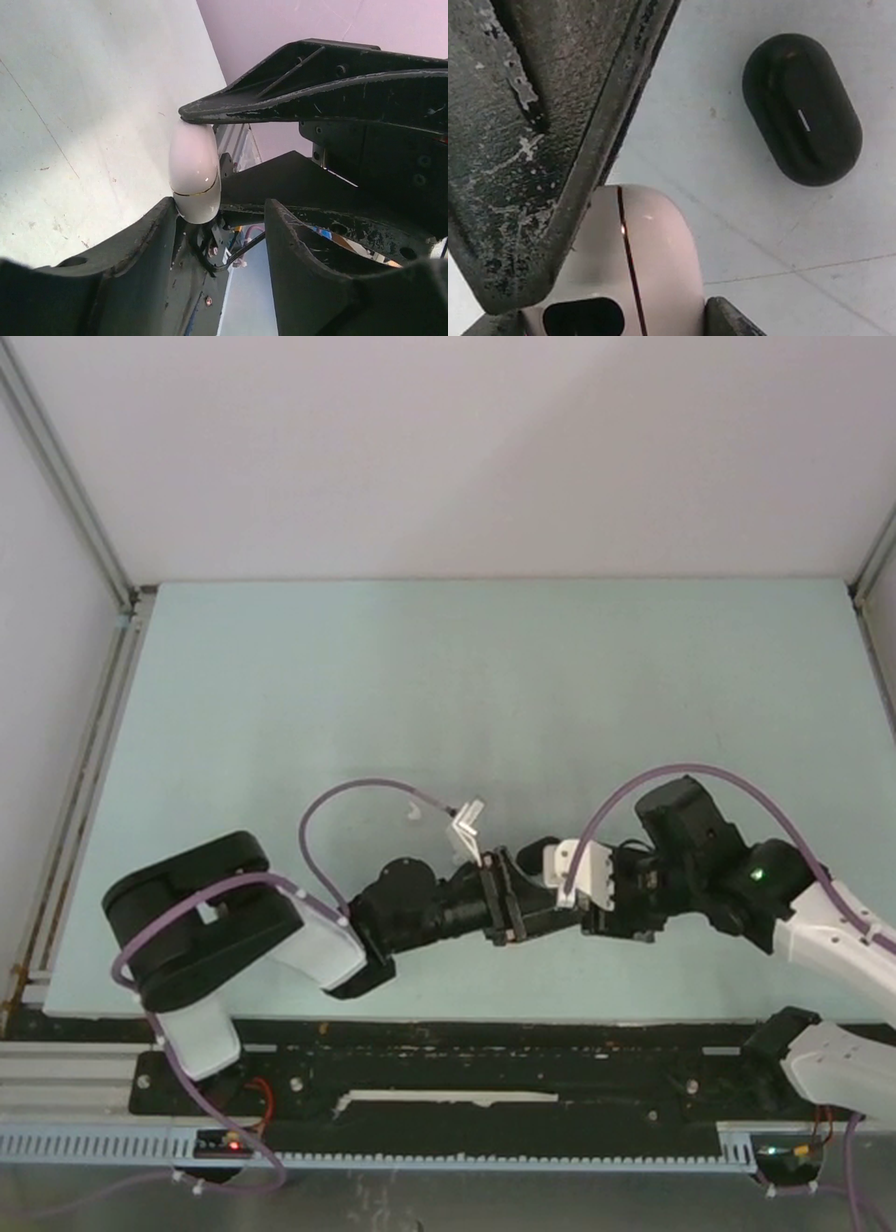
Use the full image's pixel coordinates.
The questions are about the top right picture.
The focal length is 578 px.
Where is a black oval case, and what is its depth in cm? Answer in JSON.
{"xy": [801, 107], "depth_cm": 23.2}
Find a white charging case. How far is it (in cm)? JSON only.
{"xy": [634, 278], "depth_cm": 12.9}
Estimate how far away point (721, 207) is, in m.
0.257
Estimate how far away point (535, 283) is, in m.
0.103
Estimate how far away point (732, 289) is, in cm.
26.5
